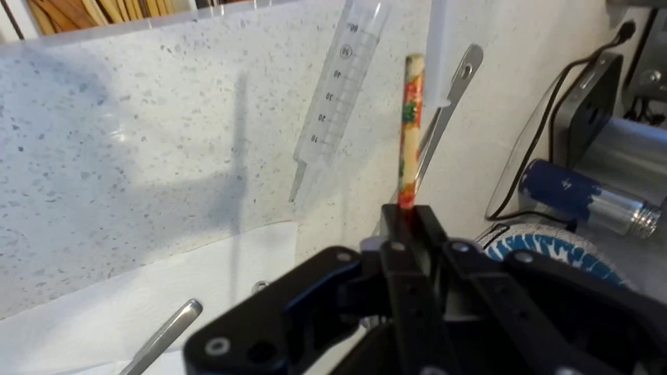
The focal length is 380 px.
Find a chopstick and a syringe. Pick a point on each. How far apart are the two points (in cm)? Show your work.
Chopstick: pixel (410, 124), depth ≈ 15.5 cm
Syringe: pixel (333, 94), depth ≈ 29.3 cm
Gap across the image ≈ 5.7 cm
Depth gap = 29.3 - 15.5 = 13.8 cm
Distance = √(gap across the image² + depth gap²) = √(5.7² + 13.8²) = 14.9 cm
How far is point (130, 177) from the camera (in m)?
0.241
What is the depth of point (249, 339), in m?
0.086
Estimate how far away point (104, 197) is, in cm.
23.5
